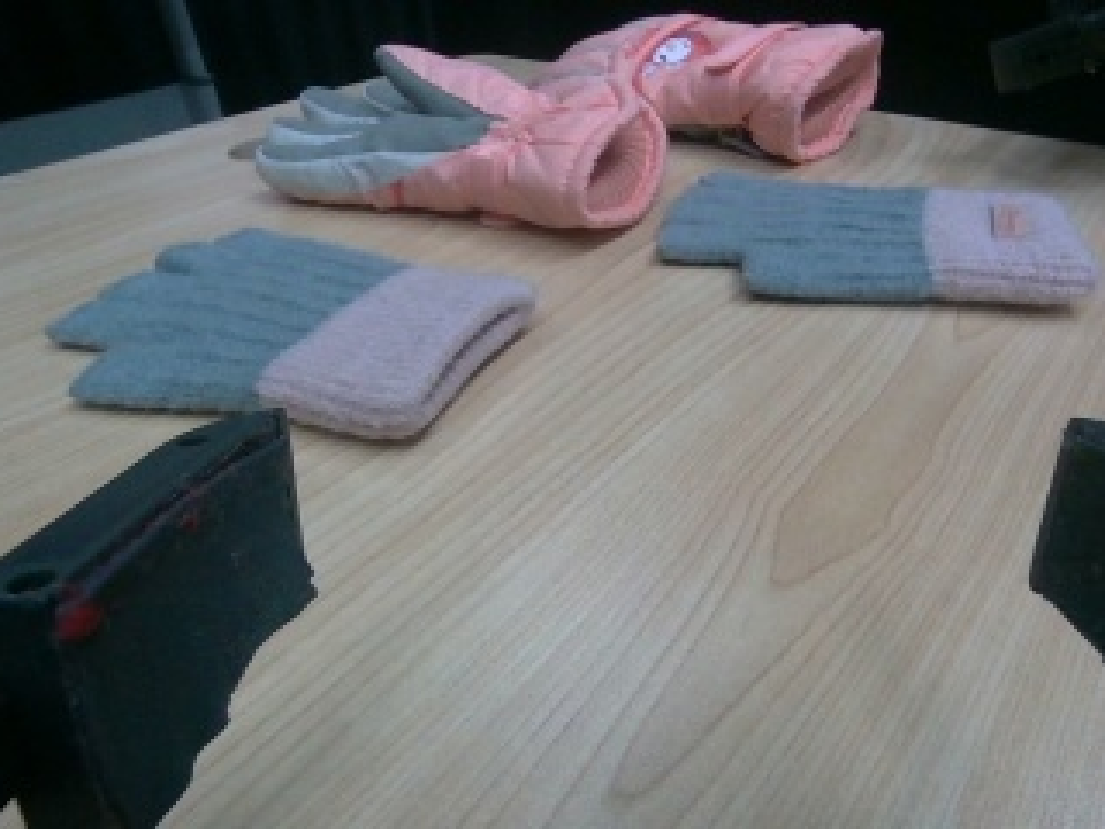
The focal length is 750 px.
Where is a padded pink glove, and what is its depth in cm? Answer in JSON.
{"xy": [778, 81], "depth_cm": 35.6}
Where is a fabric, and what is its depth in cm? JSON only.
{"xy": [827, 243], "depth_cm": 28.4}
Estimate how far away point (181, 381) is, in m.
0.22
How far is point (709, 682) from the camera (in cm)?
14.6
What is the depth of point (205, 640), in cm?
7.1
